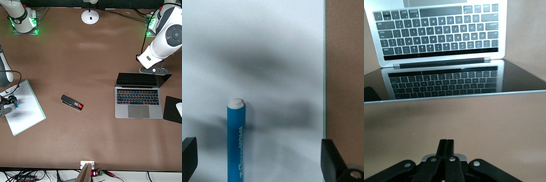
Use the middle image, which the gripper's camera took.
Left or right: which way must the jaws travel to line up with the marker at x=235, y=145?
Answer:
The marker at x=235, y=145 is positioned to the gripper's left.
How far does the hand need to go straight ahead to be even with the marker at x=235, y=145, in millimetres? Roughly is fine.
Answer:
The approach-axis offset between the TCP and the marker at x=235, y=145 is 35 millimeters.
